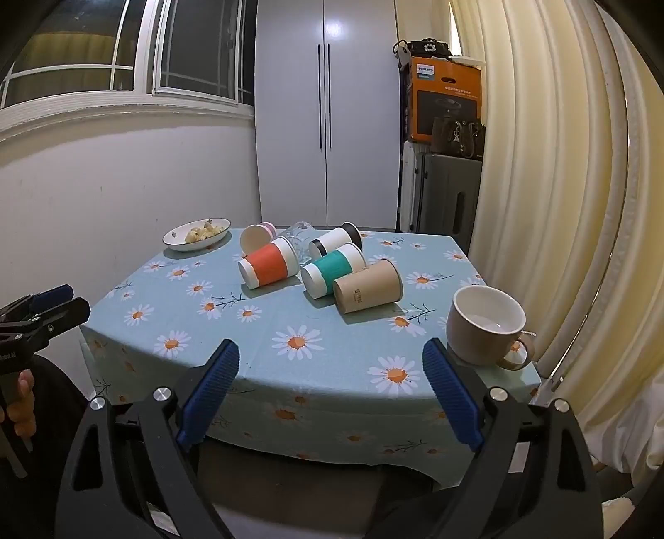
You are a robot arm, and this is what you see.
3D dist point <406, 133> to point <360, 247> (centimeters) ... 130.0
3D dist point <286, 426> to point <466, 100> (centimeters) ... 163.1
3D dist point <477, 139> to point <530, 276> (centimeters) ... 73.1
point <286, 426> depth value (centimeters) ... 30.8
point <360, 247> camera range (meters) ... 0.508
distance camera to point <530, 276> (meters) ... 0.848
